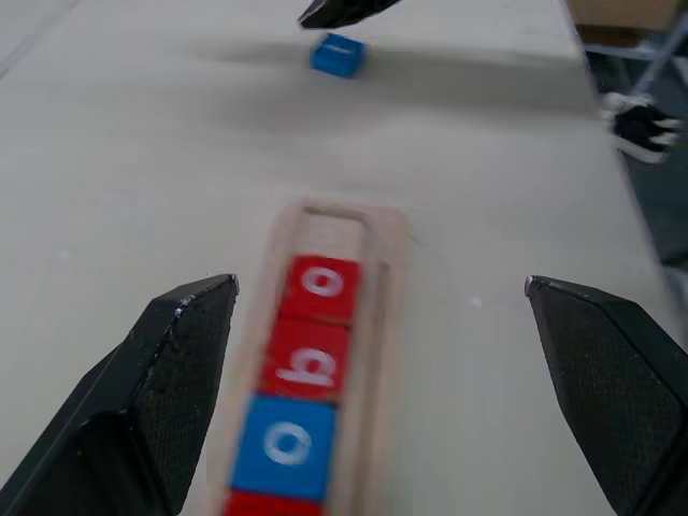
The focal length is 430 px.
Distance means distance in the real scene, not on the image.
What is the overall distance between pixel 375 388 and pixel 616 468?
0.096 meters

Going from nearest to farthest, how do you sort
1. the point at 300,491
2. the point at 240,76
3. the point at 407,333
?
the point at 300,491
the point at 407,333
the point at 240,76

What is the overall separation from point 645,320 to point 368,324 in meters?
0.113

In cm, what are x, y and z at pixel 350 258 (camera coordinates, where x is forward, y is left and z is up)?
(19.4, -0.3, 0.0)

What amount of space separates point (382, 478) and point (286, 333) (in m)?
0.062

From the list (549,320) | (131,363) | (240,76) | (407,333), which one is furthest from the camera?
(240,76)

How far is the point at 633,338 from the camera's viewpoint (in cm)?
6.7

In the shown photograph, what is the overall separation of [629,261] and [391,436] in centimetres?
14.6

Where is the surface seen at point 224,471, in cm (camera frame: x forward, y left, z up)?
(13.7, 3.9, -6.9)

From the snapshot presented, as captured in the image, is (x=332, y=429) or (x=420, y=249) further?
(x=420, y=249)

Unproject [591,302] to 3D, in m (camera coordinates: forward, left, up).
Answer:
(0.077, -0.045, -0.008)

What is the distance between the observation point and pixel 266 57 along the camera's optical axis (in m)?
0.284

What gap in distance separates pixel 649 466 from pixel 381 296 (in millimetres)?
125

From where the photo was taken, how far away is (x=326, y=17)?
235mm

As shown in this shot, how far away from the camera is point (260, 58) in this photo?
28.3cm

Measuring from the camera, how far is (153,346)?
6.5 cm

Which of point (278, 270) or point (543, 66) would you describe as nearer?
point (278, 270)

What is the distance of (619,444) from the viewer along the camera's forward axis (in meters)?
0.069

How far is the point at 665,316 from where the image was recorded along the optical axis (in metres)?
0.186

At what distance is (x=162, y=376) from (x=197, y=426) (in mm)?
17

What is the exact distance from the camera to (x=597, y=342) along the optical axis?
75mm

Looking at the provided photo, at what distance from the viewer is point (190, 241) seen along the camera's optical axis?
7.64 inches

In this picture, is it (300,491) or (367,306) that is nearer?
(300,491)
